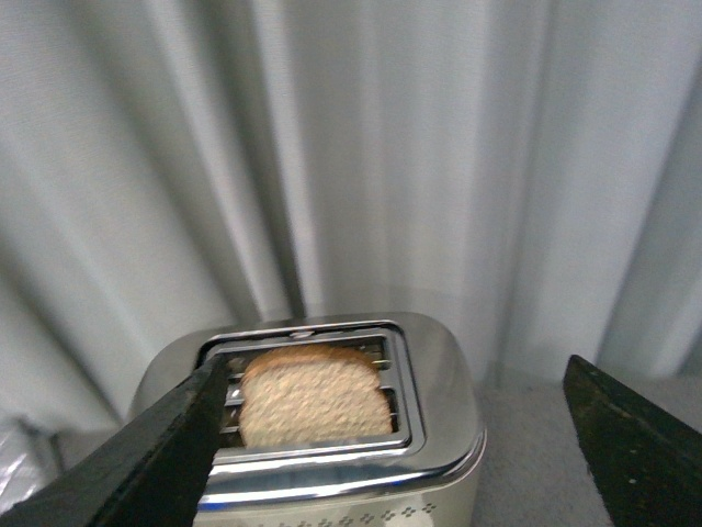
In the left-right direction, the toaster at column 440, row 405 is displaced from the claw by 5.4 cm right.
To center the bread at column 317, row 399 on the tool axis, the gripper moves 3.3 cm left and 16.8 cm down.
Along the tool axis, the bread at column 317, row 399 sits beyond the tool tip by 14.8 cm.
From the hand camera's perspective, the toaster at column 440, row 405 is offset from the gripper centerline by 16.6 cm down.
Looking down the gripper's axis, the fingertips are behind the toaster at column 440, row 405 by 14.1 cm.
